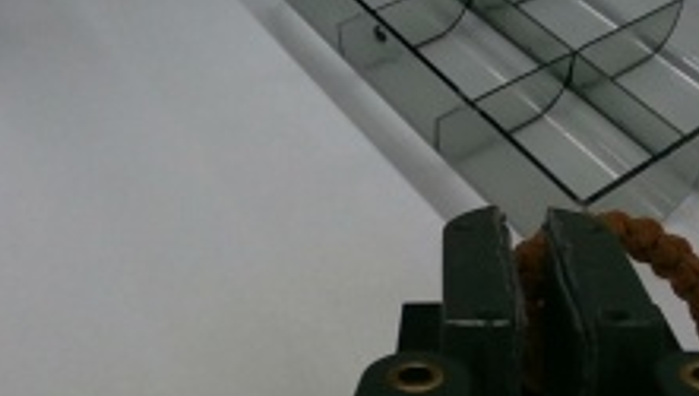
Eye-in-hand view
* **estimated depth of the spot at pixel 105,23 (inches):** 11.8
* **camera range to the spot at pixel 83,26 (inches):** 11.8
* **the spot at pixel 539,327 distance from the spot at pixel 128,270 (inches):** 6.3
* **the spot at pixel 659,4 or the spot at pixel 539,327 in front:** spot at pixel 539,327
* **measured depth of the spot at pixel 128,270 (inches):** 8.6
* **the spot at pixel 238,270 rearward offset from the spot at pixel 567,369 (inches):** 5.5
